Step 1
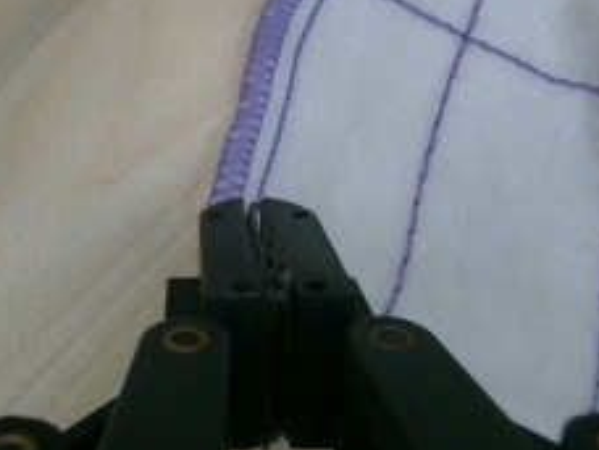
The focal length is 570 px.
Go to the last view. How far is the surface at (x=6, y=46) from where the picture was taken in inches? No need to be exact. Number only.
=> 5
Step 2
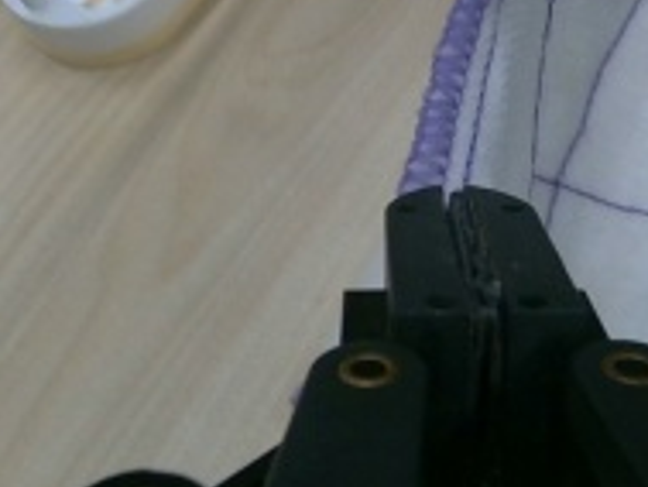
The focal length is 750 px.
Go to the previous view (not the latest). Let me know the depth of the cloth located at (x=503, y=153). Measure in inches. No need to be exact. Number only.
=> 6
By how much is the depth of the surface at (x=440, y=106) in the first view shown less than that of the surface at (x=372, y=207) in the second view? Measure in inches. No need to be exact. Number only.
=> 4
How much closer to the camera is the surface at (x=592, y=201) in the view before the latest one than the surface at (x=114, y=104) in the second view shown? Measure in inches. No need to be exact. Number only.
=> 5
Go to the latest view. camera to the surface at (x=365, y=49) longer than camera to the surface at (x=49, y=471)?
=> Yes.
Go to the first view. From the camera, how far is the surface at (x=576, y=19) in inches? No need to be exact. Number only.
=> 6
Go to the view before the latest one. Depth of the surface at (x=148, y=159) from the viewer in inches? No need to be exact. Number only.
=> 5
